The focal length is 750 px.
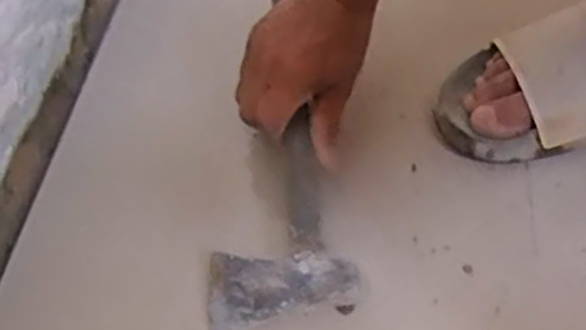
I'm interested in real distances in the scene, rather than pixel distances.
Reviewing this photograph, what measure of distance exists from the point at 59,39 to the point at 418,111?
0.885ft

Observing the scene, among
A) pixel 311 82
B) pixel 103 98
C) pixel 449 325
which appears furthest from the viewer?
pixel 103 98

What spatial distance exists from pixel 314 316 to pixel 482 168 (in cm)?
17.1

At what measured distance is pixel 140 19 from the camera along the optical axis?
0.68 m

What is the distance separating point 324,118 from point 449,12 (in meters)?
0.21

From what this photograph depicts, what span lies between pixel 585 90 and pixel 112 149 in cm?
35.3

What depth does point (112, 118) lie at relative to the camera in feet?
2.00

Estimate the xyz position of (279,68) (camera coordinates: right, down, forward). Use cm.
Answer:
(-0.9, -6.3, 50.1)

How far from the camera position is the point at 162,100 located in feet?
2.09

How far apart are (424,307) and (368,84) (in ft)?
0.65

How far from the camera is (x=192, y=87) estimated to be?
650mm

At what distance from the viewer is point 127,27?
667 millimetres

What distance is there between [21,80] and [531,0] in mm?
436

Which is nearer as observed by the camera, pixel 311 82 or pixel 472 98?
pixel 311 82

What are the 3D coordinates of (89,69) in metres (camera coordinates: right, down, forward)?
(-0.167, -0.078, 0.627)

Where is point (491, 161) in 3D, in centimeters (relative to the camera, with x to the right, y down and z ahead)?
(14.0, -0.3, 52.8)

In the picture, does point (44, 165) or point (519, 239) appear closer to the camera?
point (519, 239)

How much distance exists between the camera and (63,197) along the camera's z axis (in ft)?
1.82

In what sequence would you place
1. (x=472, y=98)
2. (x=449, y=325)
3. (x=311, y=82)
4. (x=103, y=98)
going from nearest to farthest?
(x=449, y=325)
(x=311, y=82)
(x=472, y=98)
(x=103, y=98)

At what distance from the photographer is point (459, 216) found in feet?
1.68

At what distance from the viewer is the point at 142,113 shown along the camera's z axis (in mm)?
622

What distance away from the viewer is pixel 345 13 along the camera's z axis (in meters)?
0.50

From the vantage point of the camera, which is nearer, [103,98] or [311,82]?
[311,82]
